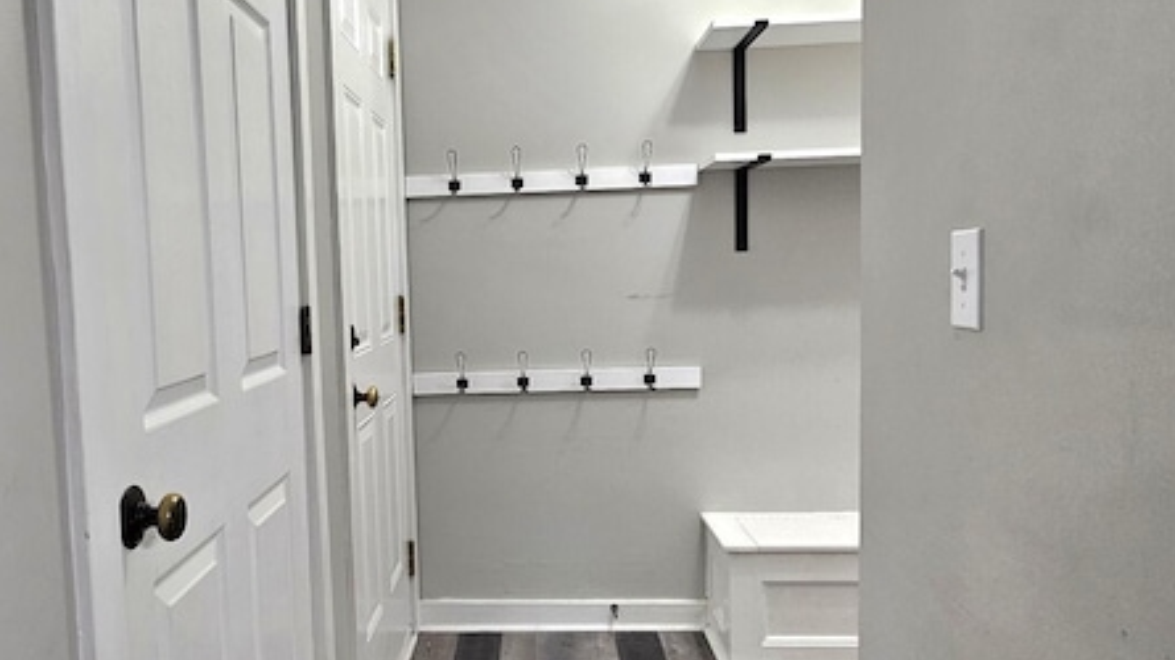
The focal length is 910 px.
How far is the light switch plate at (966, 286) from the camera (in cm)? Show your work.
Edge pixels: (966, 227), (966, 332)
Real size ~ 11.9 cm
Size in the image = 332 - 227 = 105 px
Depth = focal length * real size / size in the image = 910 * 11.9 / 105 = 103.1 cm
